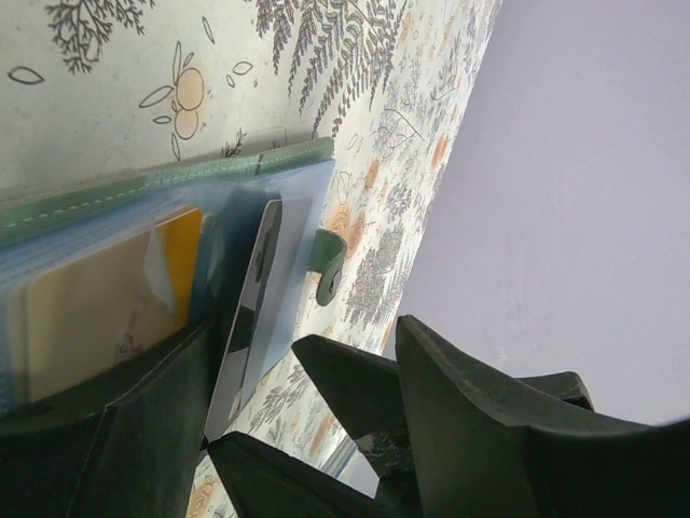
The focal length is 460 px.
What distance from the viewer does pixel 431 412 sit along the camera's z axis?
10.8 cm

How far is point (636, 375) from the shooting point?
0.594 meters

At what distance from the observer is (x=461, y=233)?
25.27 inches

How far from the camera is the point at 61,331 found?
0.266 ft

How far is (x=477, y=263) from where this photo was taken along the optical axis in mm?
639

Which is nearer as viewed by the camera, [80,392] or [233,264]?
[80,392]

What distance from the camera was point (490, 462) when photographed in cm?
7.4

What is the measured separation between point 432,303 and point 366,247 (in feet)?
1.152

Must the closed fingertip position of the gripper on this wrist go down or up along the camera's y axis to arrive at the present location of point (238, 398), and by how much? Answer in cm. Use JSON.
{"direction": "down", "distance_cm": 3.0}

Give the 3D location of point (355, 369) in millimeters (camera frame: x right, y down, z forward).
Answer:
(4, 49, 206)

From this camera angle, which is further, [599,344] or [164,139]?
[599,344]

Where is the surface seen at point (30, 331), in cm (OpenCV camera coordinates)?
(-5.3, 1.2, 7.5)

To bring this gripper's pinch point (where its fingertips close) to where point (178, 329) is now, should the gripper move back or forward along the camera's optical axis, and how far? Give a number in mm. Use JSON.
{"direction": "back", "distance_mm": 28}

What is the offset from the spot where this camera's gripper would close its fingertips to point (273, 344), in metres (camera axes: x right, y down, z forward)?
(-0.017, 0.015, 0.038)

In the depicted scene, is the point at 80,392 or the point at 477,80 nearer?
the point at 80,392

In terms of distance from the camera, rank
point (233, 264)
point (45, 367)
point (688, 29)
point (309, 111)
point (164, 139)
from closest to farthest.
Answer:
point (45, 367) → point (164, 139) → point (233, 264) → point (309, 111) → point (688, 29)

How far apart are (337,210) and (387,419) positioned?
10.5 cm

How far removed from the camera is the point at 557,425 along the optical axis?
0.214ft

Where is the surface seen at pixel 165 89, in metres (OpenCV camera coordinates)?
(-0.039, -0.037, 0.098)

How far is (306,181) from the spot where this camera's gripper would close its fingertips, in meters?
0.051

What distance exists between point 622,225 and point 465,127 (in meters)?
0.230

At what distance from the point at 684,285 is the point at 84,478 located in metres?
0.678

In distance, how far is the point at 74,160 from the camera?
8.2 centimetres

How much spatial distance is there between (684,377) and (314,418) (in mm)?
486

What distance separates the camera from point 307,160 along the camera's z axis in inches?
6.83

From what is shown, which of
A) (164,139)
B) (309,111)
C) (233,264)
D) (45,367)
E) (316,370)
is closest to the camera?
(45,367)

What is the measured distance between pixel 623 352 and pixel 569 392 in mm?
483
